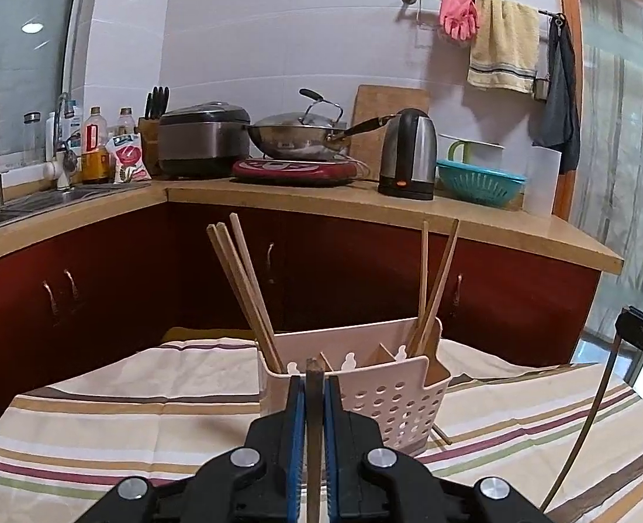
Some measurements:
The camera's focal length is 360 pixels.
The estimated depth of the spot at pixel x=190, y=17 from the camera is 130.4 centimetres.
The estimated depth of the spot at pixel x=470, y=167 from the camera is 90.5 centimetres.
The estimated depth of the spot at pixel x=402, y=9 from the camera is 106.1 centimetres.
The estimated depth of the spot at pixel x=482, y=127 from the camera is 110.7 centimetres.
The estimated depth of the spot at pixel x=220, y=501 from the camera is 5.9 centimetres.
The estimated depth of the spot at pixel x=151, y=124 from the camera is 110.7 centimetres.
